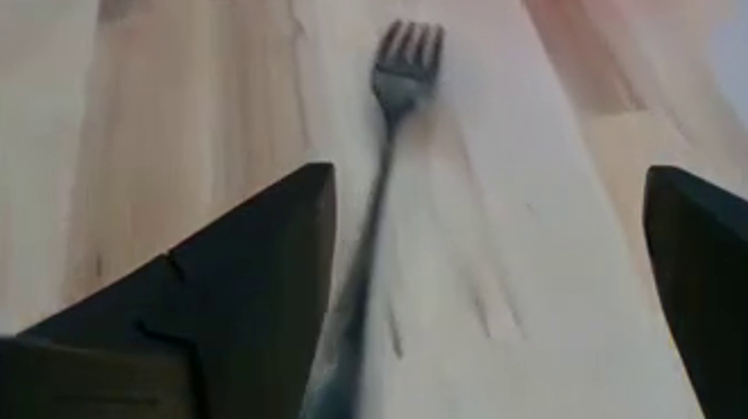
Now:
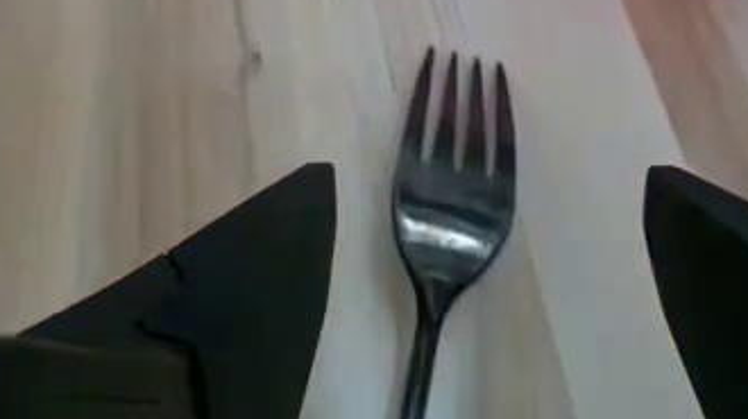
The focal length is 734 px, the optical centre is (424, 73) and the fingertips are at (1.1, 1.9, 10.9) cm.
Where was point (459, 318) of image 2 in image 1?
[408, 134]
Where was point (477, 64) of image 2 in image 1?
[426, 26]
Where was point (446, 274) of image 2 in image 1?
[400, 103]
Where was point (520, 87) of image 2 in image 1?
[455, 39]
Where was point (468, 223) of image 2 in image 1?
[410, 79]
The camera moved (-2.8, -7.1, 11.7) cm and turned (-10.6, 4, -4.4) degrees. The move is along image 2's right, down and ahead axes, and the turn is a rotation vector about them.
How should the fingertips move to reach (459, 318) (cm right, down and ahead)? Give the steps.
Match in image 1: (408, 134)
Lens distortion: small
With the camera's turn undone = (408, 134) rotated by (10.6, -4, 4.4) degrees = (357, -6)
Disparity in y = -6 - 318 = -324 px
Pixels from centre = -6 - 73 = -79 px
Depth = (focal length * move down - pixels from centre * move ahead) / disparity = (734 * (-7.1) - (-79) * 11.7) / (-324) = (-5211.4 - (-924.3)) / (-324) = -4287.1 / (-324) = 13.2 cm
Right of the camera = (x - centre x) * depth / focal length = (459 - 424) * 13.2 / 734 = 0.6 cm
Down from the camera = (y - centre y) * depth / focal length = (318 - 73) * 13.2 / 734 = 4.4 cm
Offset = (right, down, depth) - fingertips = (0.6, 4.4, 13.2) - (1.1, 1.9, 10.9) = (-0.5, 2.5, 2.3) cm
Is that point where the fingertips would close? no
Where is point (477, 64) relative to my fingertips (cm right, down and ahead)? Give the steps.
Match in image 1: (426, 26)
Lens distortion: small
With the camera's turn undone = (426, 26) rotated by (10.6, -4, 4.4) degrees = (383, -115)
Disparity in y = -115 - 64 = -179 px
Pixels from centre = -115 - 73 = -188 px
Depth = (focal length * move down - pixels from centre * move ahead) / disparity = (734 * (-7.1) - (-188) * 11.7) / (-179) = (-5211.4 - (-2199.6)) / (-179) = -3011.8 / (-179) = 16.8 cm
Right of the camera = (x - centre x) * depth / focal length = (477 - 424) * 16.8 / 734 = 1.2 cm
Down from the camera = (y - centre y) * depth / focal length = (64 - 73) * 16.8 / 734 = -0.2 cm
Offset = (right, down, depth) - fingertips = (1.2, -0.2, 16.8) - (1.1, 1.9, 10.9) = (0.1, -2.1, 5.9) cm
Is that point where the fingertips would close? no
